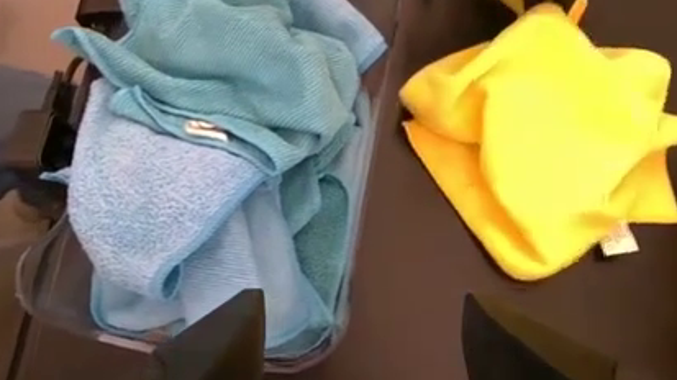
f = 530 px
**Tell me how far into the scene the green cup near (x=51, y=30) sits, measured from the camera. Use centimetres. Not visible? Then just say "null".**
null

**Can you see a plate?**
no

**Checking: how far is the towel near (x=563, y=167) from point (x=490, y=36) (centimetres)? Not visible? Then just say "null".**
13.8

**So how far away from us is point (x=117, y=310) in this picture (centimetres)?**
28.0

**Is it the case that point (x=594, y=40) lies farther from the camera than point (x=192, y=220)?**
yes

